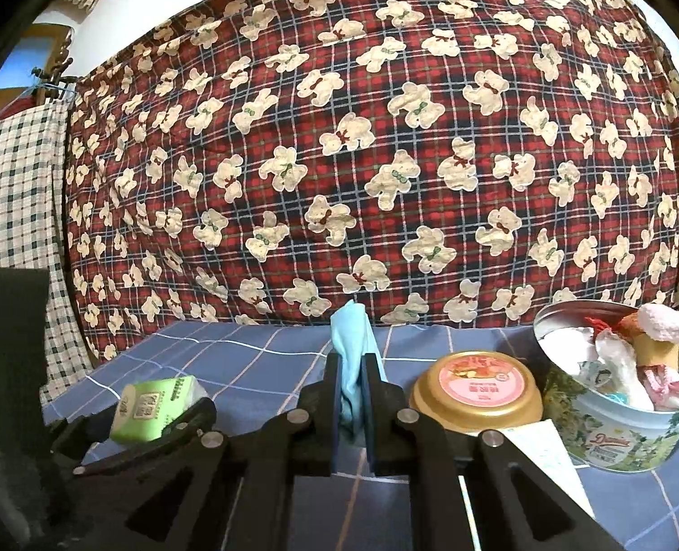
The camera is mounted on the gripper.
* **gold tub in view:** Yes.
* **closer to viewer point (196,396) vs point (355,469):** point (196,396)
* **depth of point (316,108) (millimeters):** 345
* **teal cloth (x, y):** (352,359)
